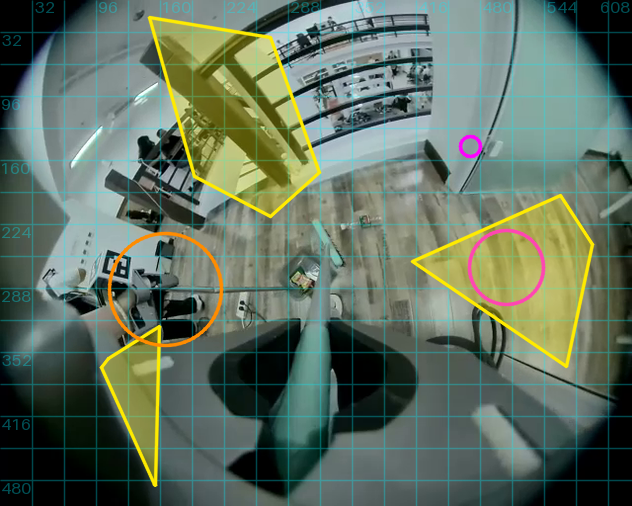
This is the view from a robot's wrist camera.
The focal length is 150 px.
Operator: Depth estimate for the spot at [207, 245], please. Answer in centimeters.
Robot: approximately 152.2 cm
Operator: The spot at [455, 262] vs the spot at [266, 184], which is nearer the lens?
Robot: the spot at [455, 262]
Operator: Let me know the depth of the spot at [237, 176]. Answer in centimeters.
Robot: approximately 238.0 cm
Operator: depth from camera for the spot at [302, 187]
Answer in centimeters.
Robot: approximately 113.4 cm
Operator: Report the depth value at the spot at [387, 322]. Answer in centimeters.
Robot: approximately 65.4 cm
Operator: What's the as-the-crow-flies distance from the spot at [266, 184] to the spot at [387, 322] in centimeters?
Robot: approximately 147.7 cm
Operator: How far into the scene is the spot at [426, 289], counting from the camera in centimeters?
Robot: approximately 62.3 cm
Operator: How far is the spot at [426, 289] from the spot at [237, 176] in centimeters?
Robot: approximately 303.0 cm
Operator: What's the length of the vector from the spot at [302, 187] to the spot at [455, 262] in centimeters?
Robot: approximately 112.1 cm
